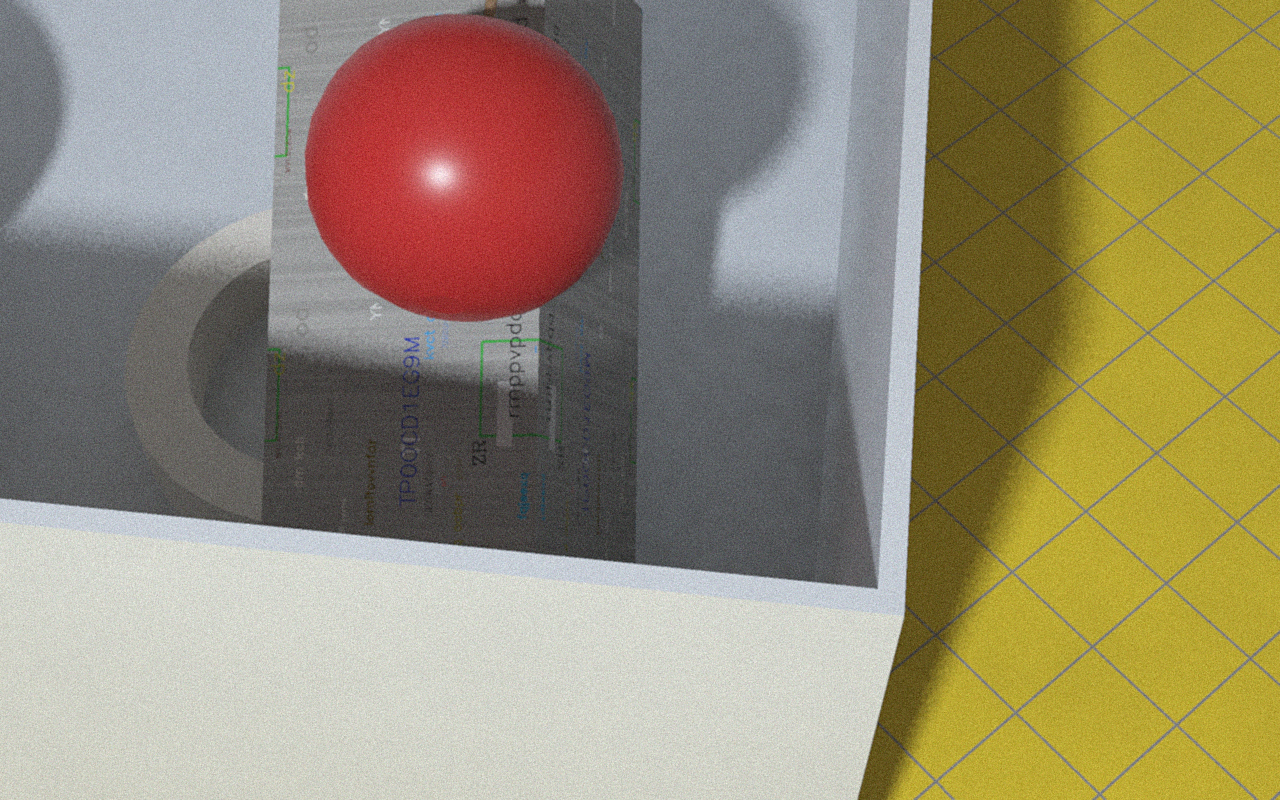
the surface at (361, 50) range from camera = 0.393 meters
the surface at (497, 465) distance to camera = 0.430 meters
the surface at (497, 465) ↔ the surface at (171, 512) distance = 0.158 meters
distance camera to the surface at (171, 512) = 0.552 meters
